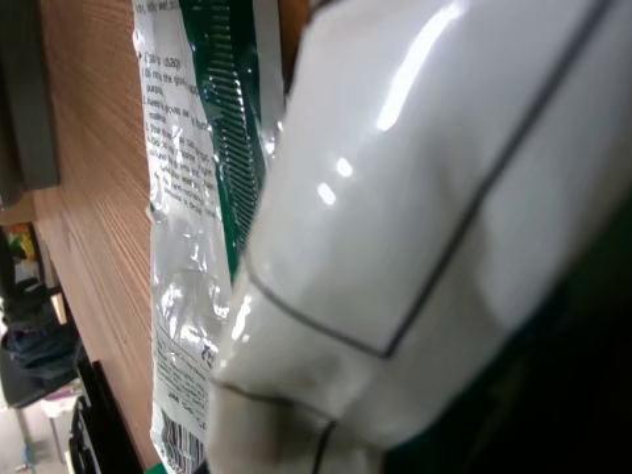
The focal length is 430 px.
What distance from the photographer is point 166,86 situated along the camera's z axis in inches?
3.81

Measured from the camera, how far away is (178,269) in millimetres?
118

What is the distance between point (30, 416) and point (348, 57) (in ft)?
9.91

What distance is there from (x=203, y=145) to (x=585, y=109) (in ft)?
0.24

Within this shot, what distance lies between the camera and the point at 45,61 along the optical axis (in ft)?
0.98

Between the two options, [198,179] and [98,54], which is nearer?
[198,179]

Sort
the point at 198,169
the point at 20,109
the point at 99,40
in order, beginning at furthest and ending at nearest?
the point at 20,109 → the point at 99,40 → the point at 198,169

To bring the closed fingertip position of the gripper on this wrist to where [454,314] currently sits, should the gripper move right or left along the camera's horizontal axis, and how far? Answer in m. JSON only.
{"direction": "right", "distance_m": 0.023}

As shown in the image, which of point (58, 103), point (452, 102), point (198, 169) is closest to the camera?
point (452, 102)

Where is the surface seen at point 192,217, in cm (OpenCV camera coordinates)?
(-3.1, -0.5, 10.6)

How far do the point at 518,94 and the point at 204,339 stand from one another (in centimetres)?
9.9

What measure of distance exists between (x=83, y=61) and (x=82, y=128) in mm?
49

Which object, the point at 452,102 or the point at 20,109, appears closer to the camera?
the point at 452,102

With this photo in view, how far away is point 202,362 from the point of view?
0.12 metres

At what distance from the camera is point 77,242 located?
0.35 metres

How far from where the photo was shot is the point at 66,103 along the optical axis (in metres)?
0.27

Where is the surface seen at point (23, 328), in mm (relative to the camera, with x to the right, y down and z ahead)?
(-1392, 435, 1932)

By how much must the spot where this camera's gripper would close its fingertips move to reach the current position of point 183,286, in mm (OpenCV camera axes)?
(-31, -21, 23)

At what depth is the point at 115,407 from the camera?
37.3 cm

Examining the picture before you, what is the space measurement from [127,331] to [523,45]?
26.7cm

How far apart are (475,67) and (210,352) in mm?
100

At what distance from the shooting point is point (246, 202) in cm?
8.8

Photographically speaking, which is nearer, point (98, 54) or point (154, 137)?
point (154, 137)

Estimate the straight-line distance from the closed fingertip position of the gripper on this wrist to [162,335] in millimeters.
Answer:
56

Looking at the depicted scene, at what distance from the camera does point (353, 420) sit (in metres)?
0.06

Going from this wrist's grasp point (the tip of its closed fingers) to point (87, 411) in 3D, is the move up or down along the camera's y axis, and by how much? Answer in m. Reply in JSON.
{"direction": "down", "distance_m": 0.119}

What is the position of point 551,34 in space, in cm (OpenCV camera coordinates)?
(2.2, -1.9, 4.2)
